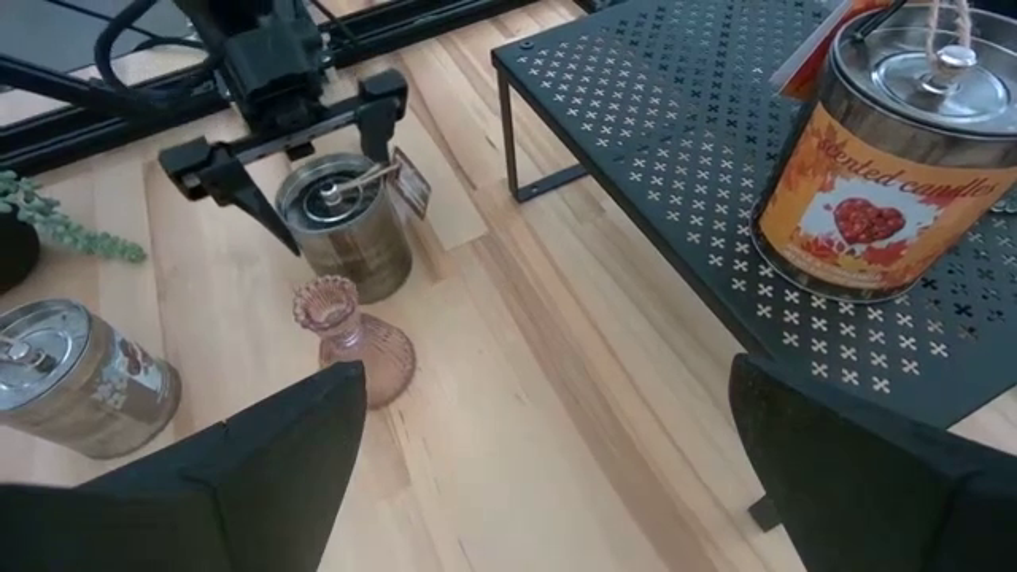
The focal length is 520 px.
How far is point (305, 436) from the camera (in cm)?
7.8
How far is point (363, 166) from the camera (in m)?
0.392
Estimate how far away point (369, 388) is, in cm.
34.8
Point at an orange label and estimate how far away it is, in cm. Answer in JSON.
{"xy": [870, 212], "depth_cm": 18.7}
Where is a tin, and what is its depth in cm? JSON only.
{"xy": [89, 394], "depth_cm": 30.6}
